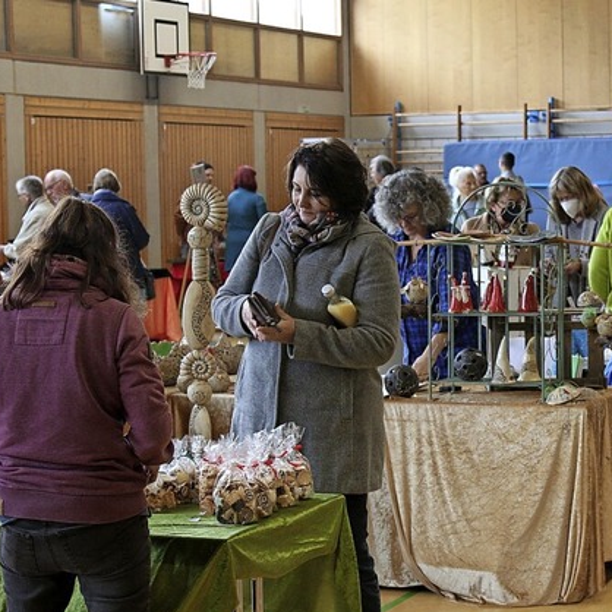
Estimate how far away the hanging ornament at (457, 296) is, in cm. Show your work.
Endpoints: (455, 277), (455, 313)
Physical size ~ 12.0 cm
Size in the image = 313 - 277 = 36 px
Focal length ~ 1440 px
Depth = focal length * physical size / size in the image = 1440 * 12.0 / 36 = 480.0 cm
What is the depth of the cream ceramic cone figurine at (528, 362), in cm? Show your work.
Endpoints: (532, 336), (532, 382)
Physical size ~ 15.1 cm
Size in the image = 382 - 336 = 46 px
Depth = focal length * physical size / size in the image = 1440 * 15.1 / 46 = 472.7 cm
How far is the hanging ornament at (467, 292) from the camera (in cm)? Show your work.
Endpoints: (463, 272), (469, 311)
Physical size ~ 13.1 cm
Size in the image = sqrt((469 - 463)**2 + (311 - 272)**2) = 39 px
Depth = focal length * physical size / size in the image = 1440 * 13.1 / 39 = 483.7 cm
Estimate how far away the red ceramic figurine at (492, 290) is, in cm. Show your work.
Endpoints: (494, 273), (494, 313)
Physical size ~ 13.1 cm
Size in the image = 313 - 273 = 40 px
Depth = focal length * physical size / size in the image = 1440 * 13.1 / 40 = 471.6 cm
